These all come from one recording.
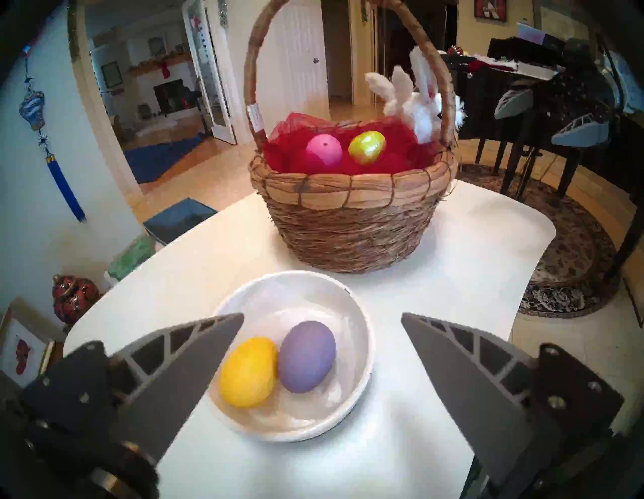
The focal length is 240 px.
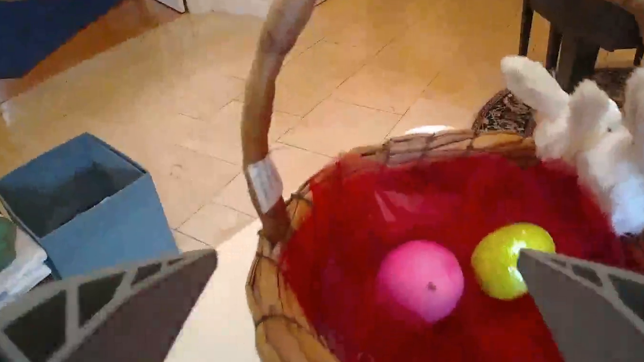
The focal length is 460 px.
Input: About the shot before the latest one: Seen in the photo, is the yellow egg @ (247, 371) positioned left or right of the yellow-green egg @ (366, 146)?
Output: left
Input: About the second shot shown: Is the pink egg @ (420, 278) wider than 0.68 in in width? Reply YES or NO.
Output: YES
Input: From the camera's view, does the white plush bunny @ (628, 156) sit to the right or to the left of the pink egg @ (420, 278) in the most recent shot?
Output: right
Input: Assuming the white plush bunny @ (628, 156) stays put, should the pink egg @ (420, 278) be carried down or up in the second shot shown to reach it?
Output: up
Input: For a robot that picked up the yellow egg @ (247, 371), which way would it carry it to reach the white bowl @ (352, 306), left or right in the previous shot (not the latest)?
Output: right
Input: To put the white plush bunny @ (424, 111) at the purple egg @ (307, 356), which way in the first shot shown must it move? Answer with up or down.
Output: down
